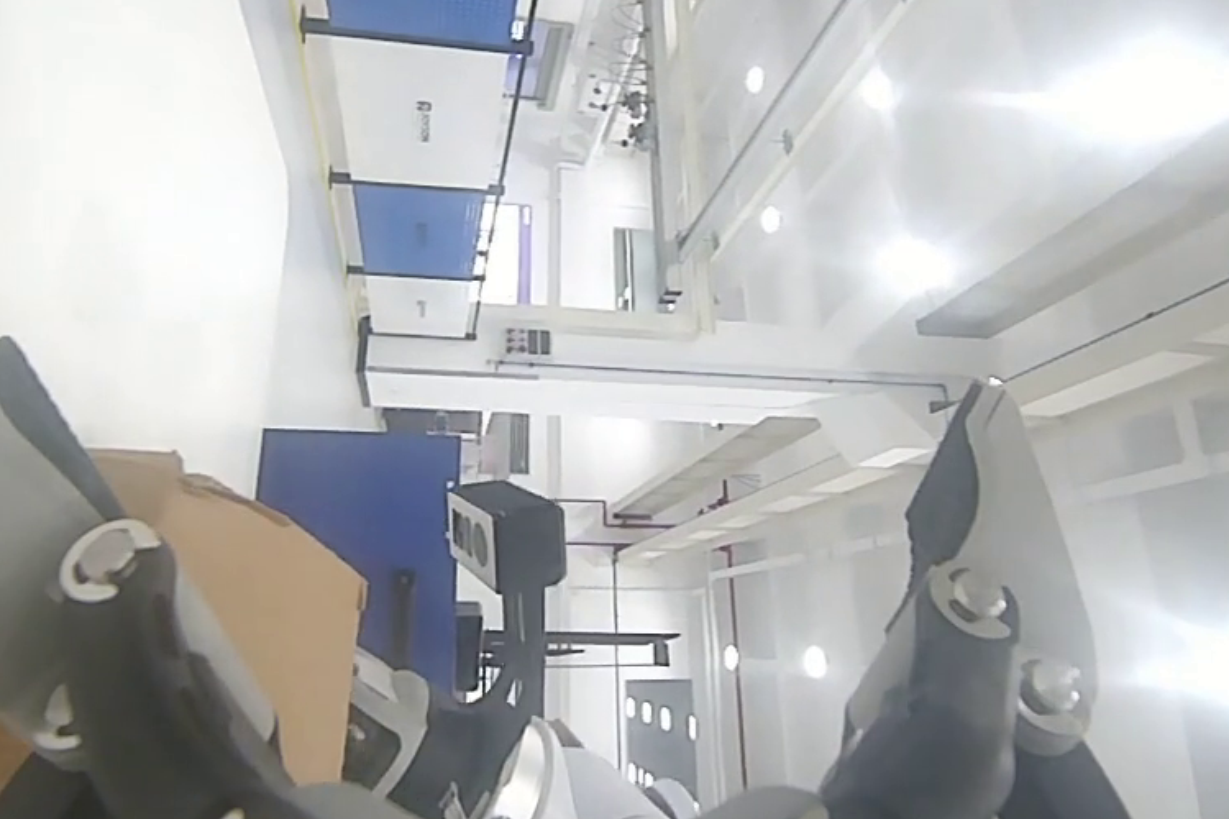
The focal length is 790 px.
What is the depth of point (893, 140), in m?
5.36
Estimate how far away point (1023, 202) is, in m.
4.68
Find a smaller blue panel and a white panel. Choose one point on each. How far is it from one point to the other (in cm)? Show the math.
Smaller blue panel: pixel (414, 235), depth ≈ 526.4 cm
White panel: pixel (420, 114), depth ≈ 424.9 cm
Gap across the image ≈ 56.4 cm
Depth gap = 526.4 − 424.9 = 101.5 cm
Total distance = √(gap across the image² + depth gap²) = √(56.4² + 101.5²) = 116.1 cm
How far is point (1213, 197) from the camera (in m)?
4.16
